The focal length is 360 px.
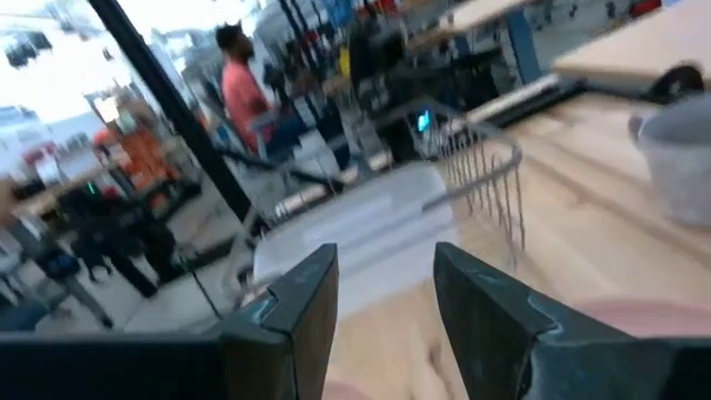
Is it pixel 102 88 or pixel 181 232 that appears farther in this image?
pixel 102 88

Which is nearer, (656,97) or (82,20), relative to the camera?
(656,97)

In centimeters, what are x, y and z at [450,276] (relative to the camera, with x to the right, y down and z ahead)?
(2.6, 2.0, 9.6)

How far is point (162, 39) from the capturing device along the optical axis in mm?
3631

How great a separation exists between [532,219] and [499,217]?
0.05 metres

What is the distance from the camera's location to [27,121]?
300.9 cm

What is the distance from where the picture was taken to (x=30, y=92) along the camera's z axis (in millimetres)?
3180

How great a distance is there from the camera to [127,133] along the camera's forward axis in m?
2.90

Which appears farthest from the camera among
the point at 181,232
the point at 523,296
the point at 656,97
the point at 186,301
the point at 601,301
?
the point at 181,232

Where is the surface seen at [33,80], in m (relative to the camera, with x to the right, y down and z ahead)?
(-2.873, -1.075, 3.191)

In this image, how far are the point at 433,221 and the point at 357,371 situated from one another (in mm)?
178

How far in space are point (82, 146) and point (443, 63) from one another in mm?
3136

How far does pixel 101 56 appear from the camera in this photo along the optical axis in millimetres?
3507

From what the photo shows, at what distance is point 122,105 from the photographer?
10.179 ft

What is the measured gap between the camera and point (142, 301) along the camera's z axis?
271.6cm

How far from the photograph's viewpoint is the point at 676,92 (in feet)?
1.74

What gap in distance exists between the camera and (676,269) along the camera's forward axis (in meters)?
0.31

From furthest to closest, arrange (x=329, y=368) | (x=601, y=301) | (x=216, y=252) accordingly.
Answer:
(x=216, y=252) → (x=329, y=368) → (x=601, y=301)

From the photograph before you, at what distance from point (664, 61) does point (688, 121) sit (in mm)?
439

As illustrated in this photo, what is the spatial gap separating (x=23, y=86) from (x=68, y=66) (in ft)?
1.29

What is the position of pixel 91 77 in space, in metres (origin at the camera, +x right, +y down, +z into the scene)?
(-2.551, -1.197, 3.454)

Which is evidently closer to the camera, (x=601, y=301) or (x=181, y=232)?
(x=601, y=301)

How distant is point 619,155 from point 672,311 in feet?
0.90
